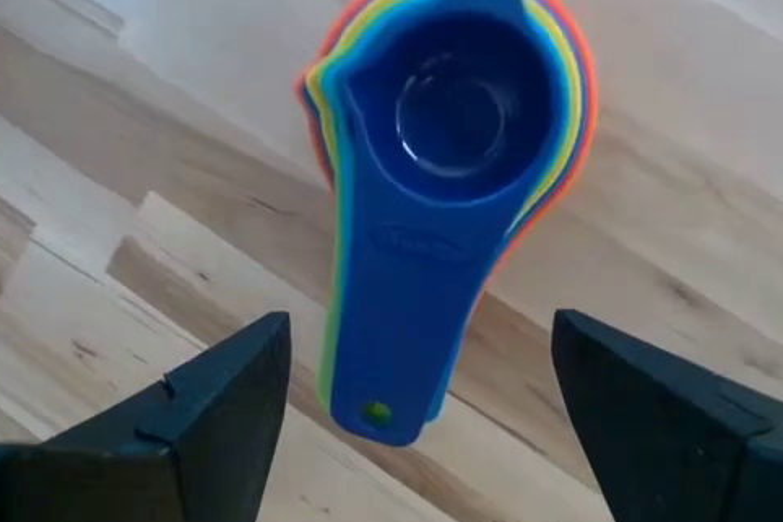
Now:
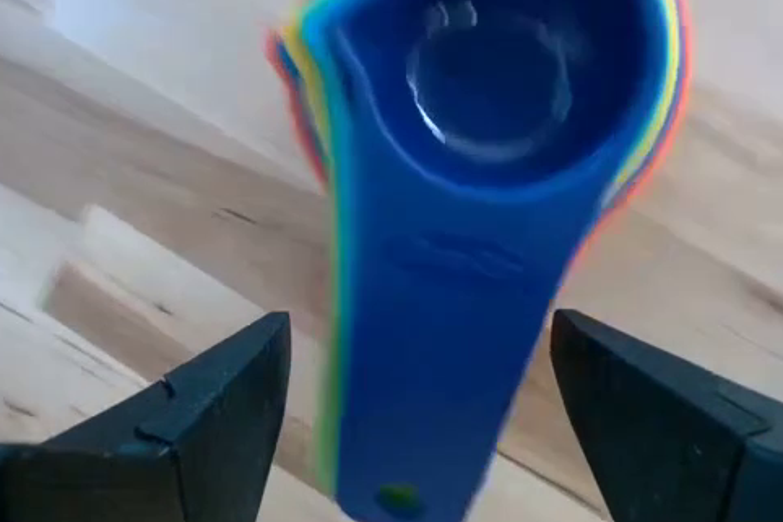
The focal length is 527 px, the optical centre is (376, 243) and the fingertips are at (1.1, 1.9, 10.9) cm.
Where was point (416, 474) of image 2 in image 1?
[387, 396]
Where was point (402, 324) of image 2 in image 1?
[378, 289]
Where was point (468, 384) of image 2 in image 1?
[423, 332]
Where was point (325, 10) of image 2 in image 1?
[337, 69]
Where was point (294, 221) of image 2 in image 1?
[308, 211]
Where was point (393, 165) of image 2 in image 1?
[379, 180]
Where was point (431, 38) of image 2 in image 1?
[410, 89]
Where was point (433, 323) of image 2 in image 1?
[399, 289]
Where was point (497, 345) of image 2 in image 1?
[442, 304]
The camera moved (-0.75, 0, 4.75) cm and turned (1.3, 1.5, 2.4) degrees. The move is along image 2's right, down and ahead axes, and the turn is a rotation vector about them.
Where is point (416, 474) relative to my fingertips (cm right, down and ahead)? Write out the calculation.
Same point in image 1: (387, 396)
Lens distortion: small
Without the rotation = (387, 396) rotated by (-1.3, -1.5, -2.4) degrees = (380, 409)
Disparity in y = 409 - 474 = -65 px
Pixels from centre = 409 - 243 = 166 px
Depth = (focal length × move down - pixels from centre × move ahead) / disparity = (527 × 0 - 166 × 4.75) / (-65) = (0 - 788.5) / (-65) = -788.5 / (-65) = 12.1 cm
Right of the camera = (x - centre x) × depth / focal length = (416 - 376) × 12.1 / 527 = 0.9 cm
Down from the camera = (y - centre y) × depth / focal length = (474 - 243) × 12.1 / 527 = 5.3 cm
Offset = (right, down, depth) - fingertips = (0.9, 5.3, 12.1) - (1.1, 1.9, 10.9) = (-0.2, 3.4, 1.2) cm
Would closing now pinch that exact spot? no
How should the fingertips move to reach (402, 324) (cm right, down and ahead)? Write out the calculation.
Same point in image 1: (378, 289)
Lens distortion: small
Without the rotation = (378, 289) rotated by (-1.3, -1.5, -2.4) degrees = (366, 301)
Disparity in x = 366 - 402 = -36 px
Pixels from centre = 366 - 376 = -10 px
Depth = (focal length × move right - pixels from centre × move ahead) / disparity = (527 × (-0.75) - (-10) × 4.75) / (-36) = (-395.25 - (-47.5)) / (-36) = -347.75 / (-36) = 9.7 cm
Right of the camera = (x - centre x) × depth / focal length = (402 - 376) × 9.7 / 527 = 0.5 cm
Down from the camera = (y - centre y) × depth / focal length = (324 - 243) × 9.7 / 527 = 1.5 cm
Offset = (right, down, depth) - fingertips = (0.5, 1.5, 9.7) - (1.1, 1.9, 10.9) = (-0.6, -0.4, -1.2) cm
Would closing now pinch that exact spot? yes
